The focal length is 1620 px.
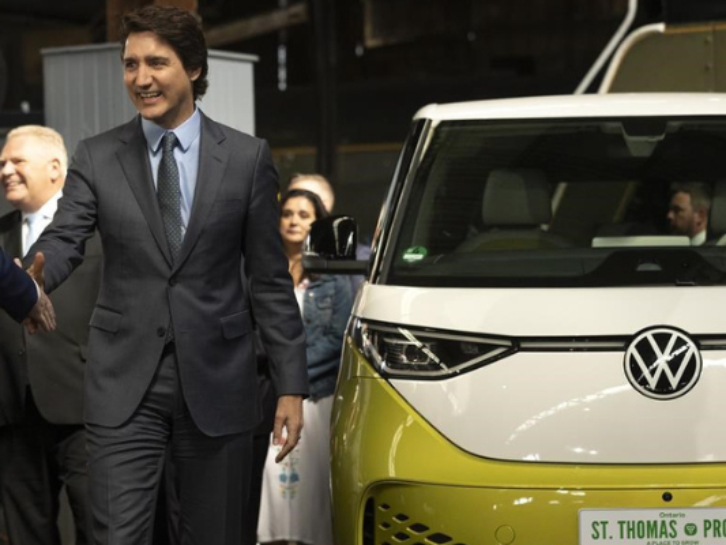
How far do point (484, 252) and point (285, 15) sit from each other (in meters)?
20.4

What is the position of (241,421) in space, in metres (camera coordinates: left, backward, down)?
(0.33, -4.37, 0.40)

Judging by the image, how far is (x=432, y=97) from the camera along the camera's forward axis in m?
20.2

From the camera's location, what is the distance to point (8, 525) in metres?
6.46

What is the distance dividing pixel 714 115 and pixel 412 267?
44.6 inches

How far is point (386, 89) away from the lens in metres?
20.5

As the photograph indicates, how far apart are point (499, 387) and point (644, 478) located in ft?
1.41

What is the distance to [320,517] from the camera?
7.66 m

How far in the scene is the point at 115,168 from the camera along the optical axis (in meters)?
4.32

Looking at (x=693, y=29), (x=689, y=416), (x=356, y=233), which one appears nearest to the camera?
(x=689, y=416)

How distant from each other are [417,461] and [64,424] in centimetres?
234

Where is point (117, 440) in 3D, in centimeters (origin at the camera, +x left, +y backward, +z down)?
(63, -418, 44)

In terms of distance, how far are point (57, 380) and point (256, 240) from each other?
1.91 m

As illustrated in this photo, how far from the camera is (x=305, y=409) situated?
7.58 meters

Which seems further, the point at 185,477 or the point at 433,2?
the point at 433,2

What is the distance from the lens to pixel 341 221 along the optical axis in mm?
5297

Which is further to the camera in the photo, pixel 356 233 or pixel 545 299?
pixel 356 233

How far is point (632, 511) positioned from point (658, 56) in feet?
23.2

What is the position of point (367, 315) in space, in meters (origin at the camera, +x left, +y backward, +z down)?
(-0.01, -4.47, 0.12)

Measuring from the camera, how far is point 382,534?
423 centimetres

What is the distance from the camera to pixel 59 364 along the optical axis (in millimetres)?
6053

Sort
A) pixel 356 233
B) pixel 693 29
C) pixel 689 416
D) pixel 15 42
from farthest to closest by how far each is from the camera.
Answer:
1. pixel 15 42
2. pixel 693 29
3. pixel 356 233
4. pixel 689 416

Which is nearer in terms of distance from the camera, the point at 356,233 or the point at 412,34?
the point at 356,233
